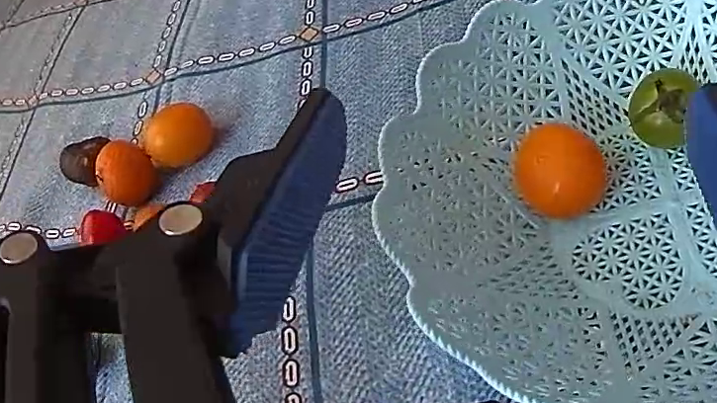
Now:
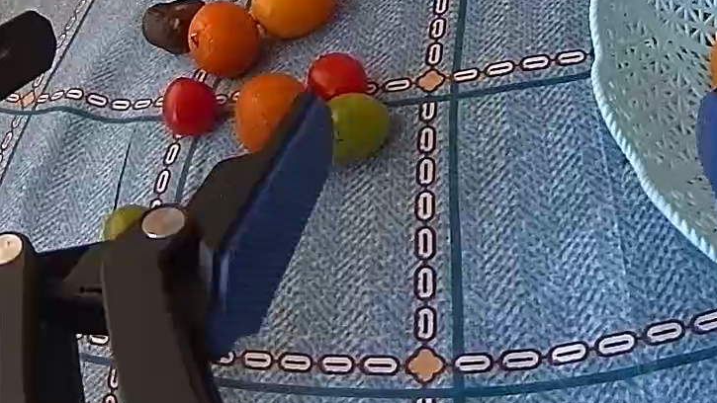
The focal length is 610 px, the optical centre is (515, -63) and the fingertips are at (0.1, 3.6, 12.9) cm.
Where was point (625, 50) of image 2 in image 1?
[422, 173]
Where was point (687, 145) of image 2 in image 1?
[488, 250]
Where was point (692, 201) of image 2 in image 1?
[478, 305]
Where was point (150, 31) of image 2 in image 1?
[67, 168]
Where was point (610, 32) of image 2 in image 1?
[404, 158]
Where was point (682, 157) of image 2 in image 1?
[480, 262]
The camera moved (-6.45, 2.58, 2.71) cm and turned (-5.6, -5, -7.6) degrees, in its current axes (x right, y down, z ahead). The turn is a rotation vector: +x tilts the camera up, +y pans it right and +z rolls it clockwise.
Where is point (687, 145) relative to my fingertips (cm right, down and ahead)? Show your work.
Same point in image 1: (488, 250)
Lens distortion: too large to triangulate
Depth by eye ≈ 19.2 cm
Right of the camera ≈ 5.8 cm
Down from the camera ≈ 7.0 cm
From the fingertips = (right, down, depth) - fingertips = (5.8, 7.0, 19.2) - (0.1, 3.6, 12.9) = (5.7, 3.4, 6.3) cm
Between the fingers? no
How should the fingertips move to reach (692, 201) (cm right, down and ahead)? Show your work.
Same point in image 1: (478, 305)
Lens distortion: too large to triangulate
Depth by eye ≈ 15.4 cm
Right of the camera ≈ 5.0 cm
Down from the camera ≈ 7.4 cm
From the fingertips = (right, down, depth) - fingertips = (5.0, 7.4, 15.4) - (0.1, 3.6, 12.9) = (4.9, 3.8, 2.5) cm
Between the fingers? no
